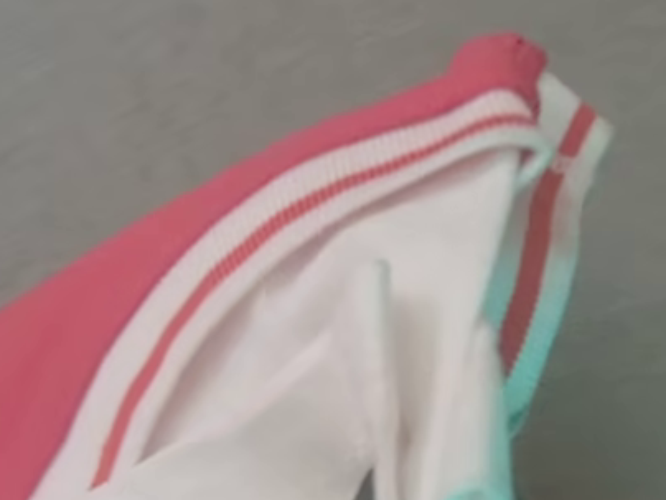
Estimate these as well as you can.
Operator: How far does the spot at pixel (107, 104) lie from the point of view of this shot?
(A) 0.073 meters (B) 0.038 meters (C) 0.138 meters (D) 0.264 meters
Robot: (D)
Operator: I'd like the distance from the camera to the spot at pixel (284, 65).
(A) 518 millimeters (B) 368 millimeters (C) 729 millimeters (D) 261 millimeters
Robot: (D)
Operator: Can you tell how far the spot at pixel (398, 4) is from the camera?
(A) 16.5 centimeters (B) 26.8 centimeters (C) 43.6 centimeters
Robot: (B)
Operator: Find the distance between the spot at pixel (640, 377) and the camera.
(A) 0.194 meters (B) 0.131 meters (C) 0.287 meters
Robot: (A)
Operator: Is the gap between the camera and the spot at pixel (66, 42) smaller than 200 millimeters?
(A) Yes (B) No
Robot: (B)
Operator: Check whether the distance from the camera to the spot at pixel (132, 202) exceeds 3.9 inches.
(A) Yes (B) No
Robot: (A)
